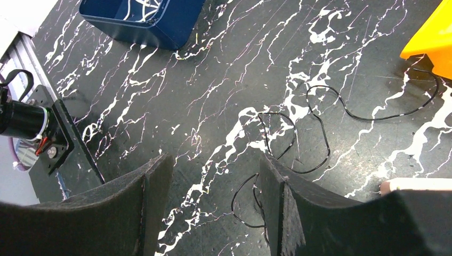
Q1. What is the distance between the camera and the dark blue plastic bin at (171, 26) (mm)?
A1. Approximately 294mm

